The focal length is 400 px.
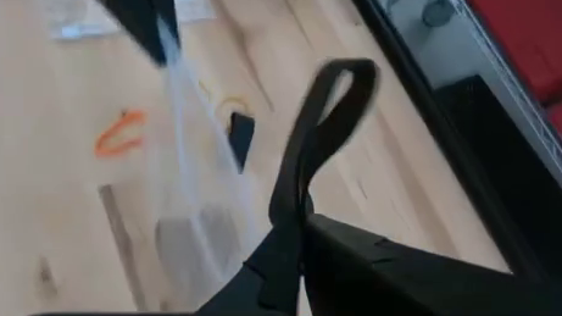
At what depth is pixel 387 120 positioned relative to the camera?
45.3 cm

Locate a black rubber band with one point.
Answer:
(328, 123)

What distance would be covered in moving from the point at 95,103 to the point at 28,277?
0.488 ft

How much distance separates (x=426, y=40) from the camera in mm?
1774

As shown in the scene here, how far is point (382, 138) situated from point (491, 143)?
405 millimetres

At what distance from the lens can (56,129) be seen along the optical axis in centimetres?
31.0

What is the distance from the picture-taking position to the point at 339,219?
375 millimetres

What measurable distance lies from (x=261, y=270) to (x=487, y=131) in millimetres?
780

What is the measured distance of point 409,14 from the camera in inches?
71.46

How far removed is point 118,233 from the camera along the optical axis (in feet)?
0.968

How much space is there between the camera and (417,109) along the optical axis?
47.8 cm

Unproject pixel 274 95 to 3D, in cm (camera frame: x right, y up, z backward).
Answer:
(-0.7, 6.4, -40.8)

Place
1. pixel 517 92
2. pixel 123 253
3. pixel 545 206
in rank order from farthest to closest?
pixel 517 92 > pixel 545 206 > pixel 123 253

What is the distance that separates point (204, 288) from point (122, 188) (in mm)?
103

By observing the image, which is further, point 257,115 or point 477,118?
point 477,118

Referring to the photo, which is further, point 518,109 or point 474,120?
point 518,109

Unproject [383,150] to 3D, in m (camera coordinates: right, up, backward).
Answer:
(0.109, 0.008, -0.432)

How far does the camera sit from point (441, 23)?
1.817 meters
